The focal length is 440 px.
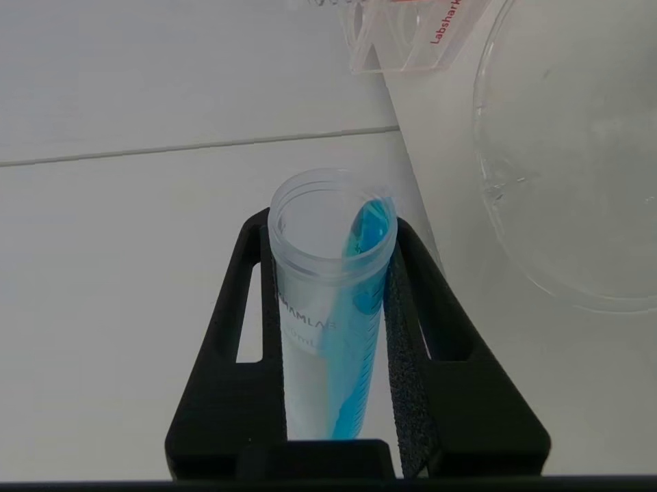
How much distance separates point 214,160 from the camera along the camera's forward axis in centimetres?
37.9

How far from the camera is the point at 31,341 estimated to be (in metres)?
0.30

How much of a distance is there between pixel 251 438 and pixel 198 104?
38.1 cm

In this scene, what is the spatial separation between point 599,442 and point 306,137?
316 mm

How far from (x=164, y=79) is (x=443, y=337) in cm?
39.0

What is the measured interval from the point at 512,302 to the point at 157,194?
294 millimetres

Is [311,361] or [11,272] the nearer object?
[311,361]

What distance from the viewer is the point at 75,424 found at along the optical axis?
287 millimetres

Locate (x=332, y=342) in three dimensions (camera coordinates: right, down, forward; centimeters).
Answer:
(0.1, 2.6, 12.1)

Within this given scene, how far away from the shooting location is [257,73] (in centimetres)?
42.0

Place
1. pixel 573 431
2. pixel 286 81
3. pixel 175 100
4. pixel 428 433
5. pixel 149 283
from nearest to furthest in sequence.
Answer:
pixel 428 433, pixel 573 431, pixel 149 283, pixel 175 100, pixel 286 81

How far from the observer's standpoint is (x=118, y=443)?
0.950 ft

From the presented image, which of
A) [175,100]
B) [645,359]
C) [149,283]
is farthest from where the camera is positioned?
[175,100]

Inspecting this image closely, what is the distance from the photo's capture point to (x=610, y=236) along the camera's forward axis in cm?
24.5

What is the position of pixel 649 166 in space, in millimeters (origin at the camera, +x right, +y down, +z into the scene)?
(140, -35, 203)

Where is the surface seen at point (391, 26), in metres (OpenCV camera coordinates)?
(0.041, -0.143, 0.289)

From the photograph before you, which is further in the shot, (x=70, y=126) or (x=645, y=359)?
(x=70, y=126)

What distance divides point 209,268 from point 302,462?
11.85 inches

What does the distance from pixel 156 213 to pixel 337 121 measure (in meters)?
0.19

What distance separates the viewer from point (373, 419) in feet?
1.11

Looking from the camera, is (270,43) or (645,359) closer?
(645,359)

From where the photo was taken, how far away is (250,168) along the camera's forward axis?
38.5cm

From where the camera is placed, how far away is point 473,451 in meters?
0.07
